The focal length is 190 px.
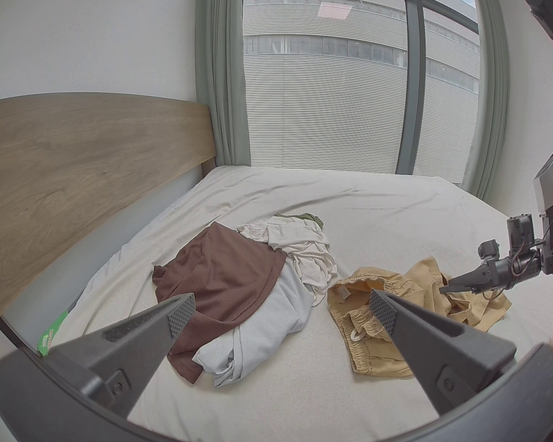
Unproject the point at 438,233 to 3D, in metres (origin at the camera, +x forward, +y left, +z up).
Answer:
(0.593, -0.624, -0.065)

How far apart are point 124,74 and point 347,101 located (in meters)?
1.445

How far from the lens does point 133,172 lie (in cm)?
57.0

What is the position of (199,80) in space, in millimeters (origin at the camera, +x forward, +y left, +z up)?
(1074, 558, 988)

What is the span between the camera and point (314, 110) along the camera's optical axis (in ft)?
4.243

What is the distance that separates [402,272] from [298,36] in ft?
5.368

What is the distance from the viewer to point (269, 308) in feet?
1.121

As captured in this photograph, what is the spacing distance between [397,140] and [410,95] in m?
0.411

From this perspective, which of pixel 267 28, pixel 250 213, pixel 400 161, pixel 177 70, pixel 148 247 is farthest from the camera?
pixel 400 161

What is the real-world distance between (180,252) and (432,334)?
18.53 inches

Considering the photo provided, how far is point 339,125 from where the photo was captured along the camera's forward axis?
4.389 feet

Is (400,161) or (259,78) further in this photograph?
(400,161)

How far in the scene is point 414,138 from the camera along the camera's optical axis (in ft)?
4.097

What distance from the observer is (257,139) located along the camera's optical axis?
1.398m

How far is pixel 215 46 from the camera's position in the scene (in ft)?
3.017

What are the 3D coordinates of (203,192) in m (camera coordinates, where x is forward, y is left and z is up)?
(0.900, 0.362, 0.138)

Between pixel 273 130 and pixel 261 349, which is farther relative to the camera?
pixel 273 130

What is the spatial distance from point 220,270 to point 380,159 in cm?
160.2

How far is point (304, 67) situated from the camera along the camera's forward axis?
3.744 feet

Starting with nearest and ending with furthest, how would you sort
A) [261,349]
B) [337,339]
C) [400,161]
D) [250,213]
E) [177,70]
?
1. [261,349]
2. [337,339]
3. [250,213]
4. [177,70]
5. [400,161]

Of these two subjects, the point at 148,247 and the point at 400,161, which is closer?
the point at 148,247

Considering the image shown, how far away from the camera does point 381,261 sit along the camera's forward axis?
1.651ft

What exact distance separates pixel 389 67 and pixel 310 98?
738 millimetres
